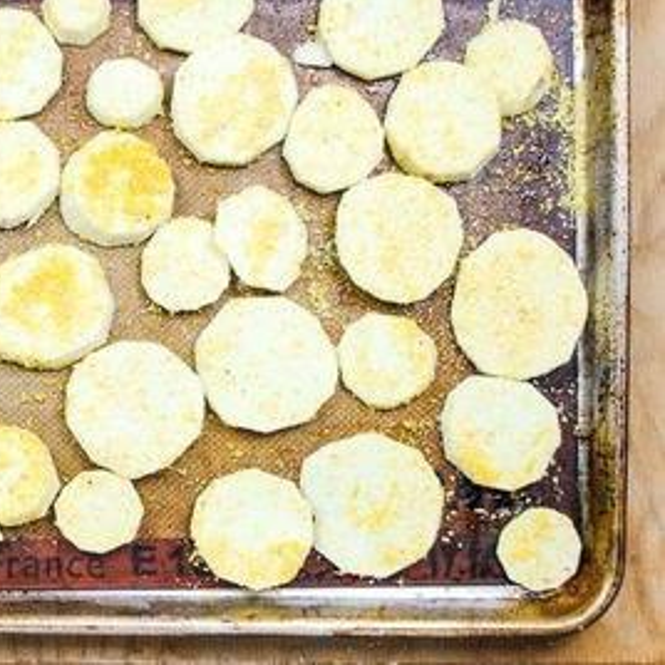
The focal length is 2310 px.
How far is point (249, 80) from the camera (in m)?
1.044
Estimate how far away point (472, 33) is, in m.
1.058
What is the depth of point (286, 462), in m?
1.040
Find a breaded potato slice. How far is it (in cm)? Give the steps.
Pixel: (373, 504)
Edges: (328, 442), (413, 562)
Apparent size = √((413 - 328)² + (562 - 442)²) = 147 px
True size ≈ 6.5 cm
Distance = focal length · true size / apparent size = 2310 · 6.5 / 147 = 102.1 cm
